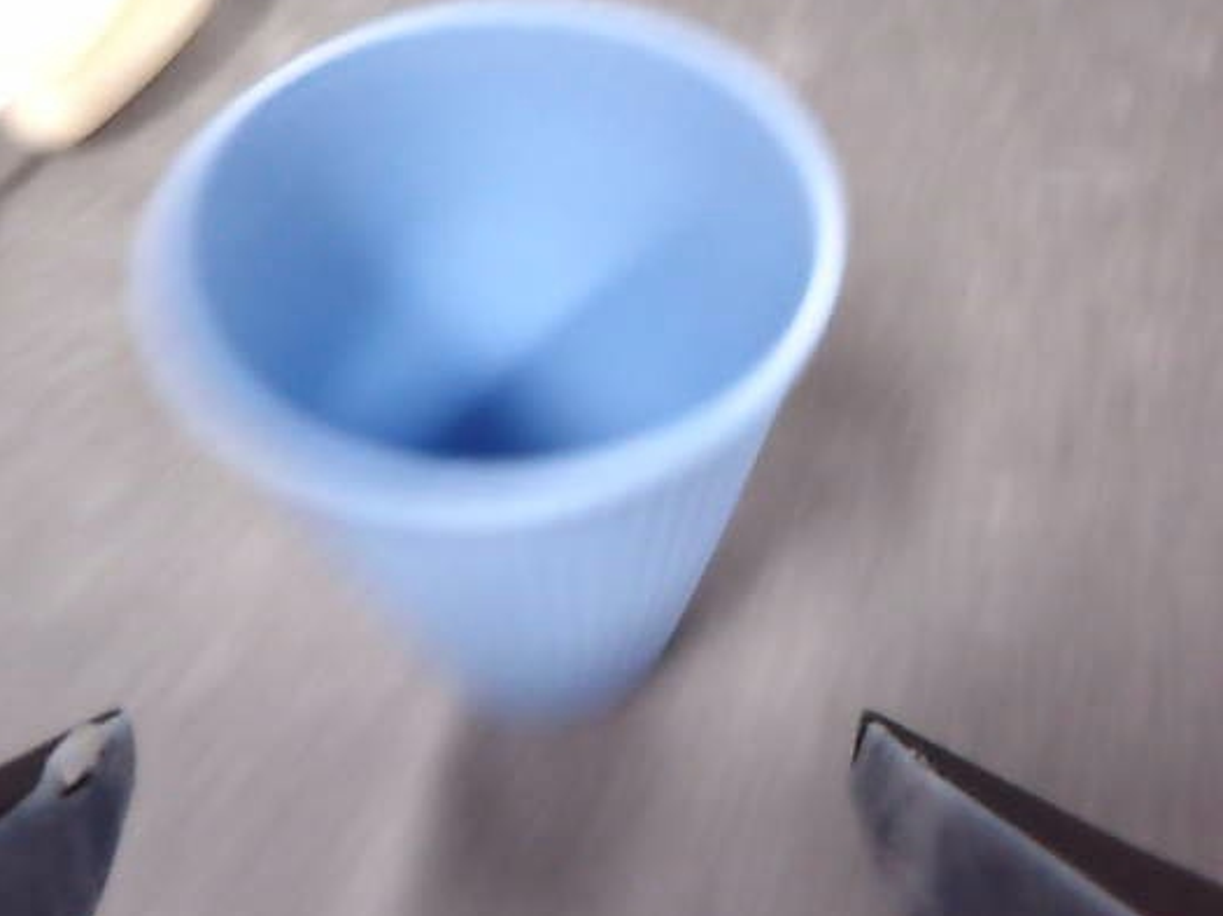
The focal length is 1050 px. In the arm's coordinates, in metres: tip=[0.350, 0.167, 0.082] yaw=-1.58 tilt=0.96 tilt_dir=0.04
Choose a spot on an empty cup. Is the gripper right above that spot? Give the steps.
Empty cup: at (502, 350)
Where the gripper would land: (513, 883)
Offset right in the picture: about 0.000 m
Offset up in the picture: about 0.074 m
Picture right, in the arm's axes = (cos(yaw), sin(yaw)) = (cos(-1.58), sin(-1.58)) = (-0.009, -1.000)
Picture up, in the arm's axes = (-sin(yaw), cos(yaw)) = (1.000, -0.009)
Move = offset right * picture right + offset up * picture up = 0.000 * (-0.009, -1.000) + 0.074 * (1.000, -0.009) = (0.074, -0.001) m
Goal = tip + move = (0.350, 0.167) + (0.074, -0.001) = (0.424, 0.166) m
Length of the move = sqrt(0.074^2 + (-0.001)^2) = 0.074 m
Lined up (within 0.02 m)? 0.074 >= 0.02, so no
